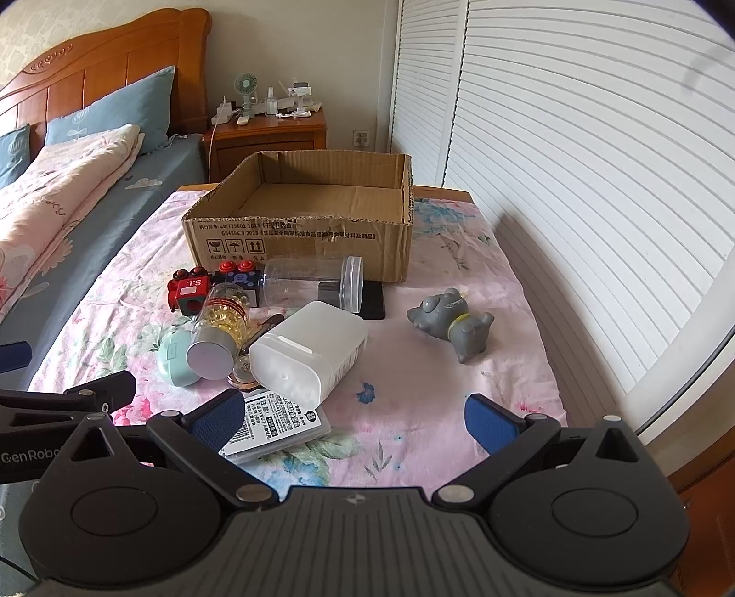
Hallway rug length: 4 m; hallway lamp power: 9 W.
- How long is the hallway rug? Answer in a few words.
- 4 m long
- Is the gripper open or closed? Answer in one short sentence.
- The gripper is open.
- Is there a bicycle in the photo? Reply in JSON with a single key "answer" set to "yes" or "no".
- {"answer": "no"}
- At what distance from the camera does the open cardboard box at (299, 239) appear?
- approximately 343mm
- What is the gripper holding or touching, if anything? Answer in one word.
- Nothing
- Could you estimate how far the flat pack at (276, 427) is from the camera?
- approximately 243mm
